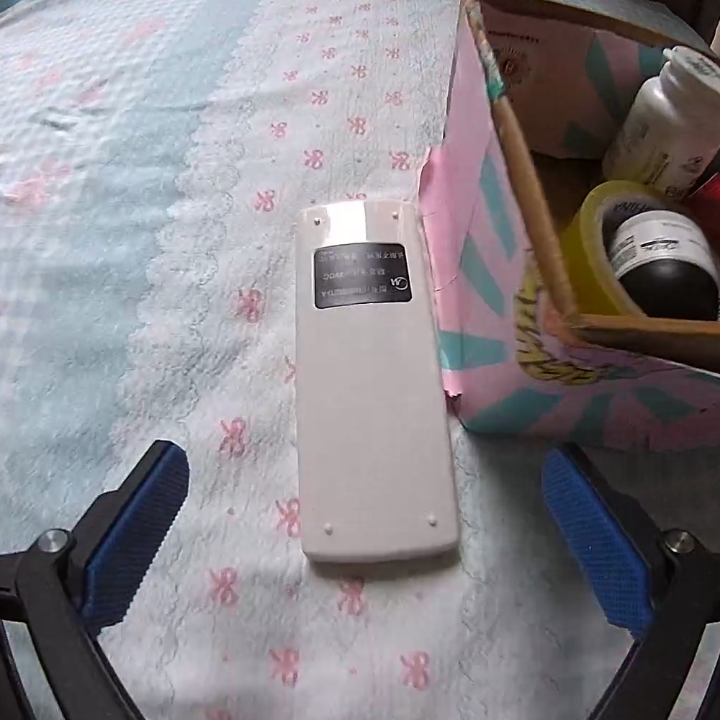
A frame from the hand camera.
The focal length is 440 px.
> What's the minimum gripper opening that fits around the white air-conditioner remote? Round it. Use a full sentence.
From the image, the width of the white air-conditioner remote is estimated at 2in.
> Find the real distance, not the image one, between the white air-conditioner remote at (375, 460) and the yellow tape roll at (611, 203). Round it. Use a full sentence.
distance from the white air-conditioner remote at (375, 460) to the yellow tape roll at (611, 203) is roughly 6in
